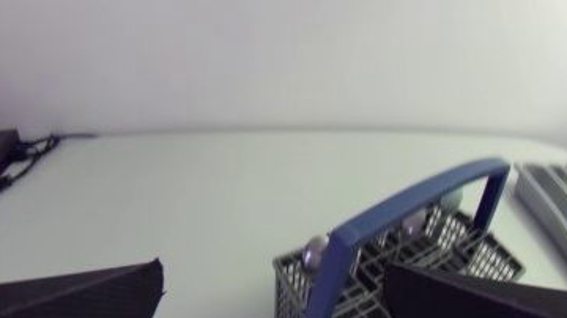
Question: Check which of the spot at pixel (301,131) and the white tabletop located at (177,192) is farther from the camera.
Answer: The spot at pixel (301,131)

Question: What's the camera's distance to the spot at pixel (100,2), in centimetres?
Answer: 57.9 centimetres

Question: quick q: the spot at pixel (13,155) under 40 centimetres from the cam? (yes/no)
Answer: No

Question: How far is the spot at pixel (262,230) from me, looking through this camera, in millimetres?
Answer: 506 millimetres

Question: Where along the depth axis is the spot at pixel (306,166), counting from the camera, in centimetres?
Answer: 65.4 centimetres

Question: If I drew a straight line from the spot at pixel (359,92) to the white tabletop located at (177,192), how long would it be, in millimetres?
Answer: 430 millimetres

